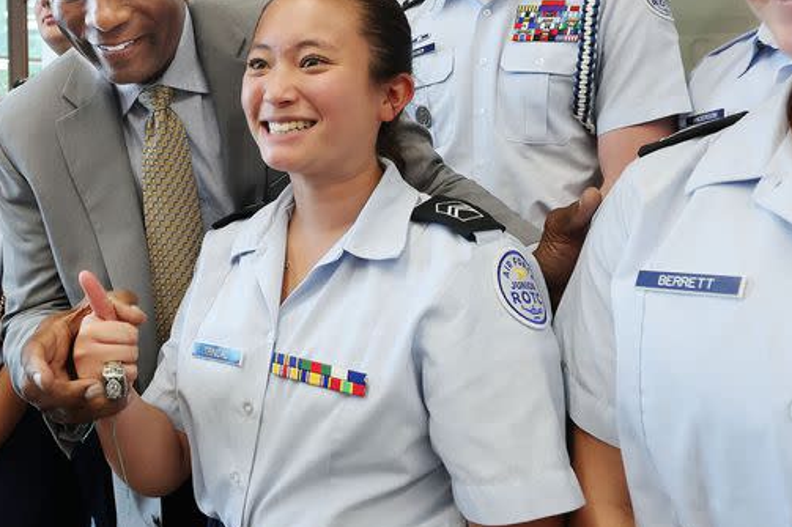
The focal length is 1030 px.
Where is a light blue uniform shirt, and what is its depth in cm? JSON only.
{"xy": [536, 81], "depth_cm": 131.6}
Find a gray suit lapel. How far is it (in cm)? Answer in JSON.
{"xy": [107, 197], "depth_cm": 112.6}
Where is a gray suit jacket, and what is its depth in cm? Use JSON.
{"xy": [101, 187], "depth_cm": 112.7}
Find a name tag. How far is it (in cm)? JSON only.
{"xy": [692, 283], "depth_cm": 73.9}
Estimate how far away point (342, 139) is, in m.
0.962
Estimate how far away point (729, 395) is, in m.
0.708
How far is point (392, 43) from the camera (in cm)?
100.6
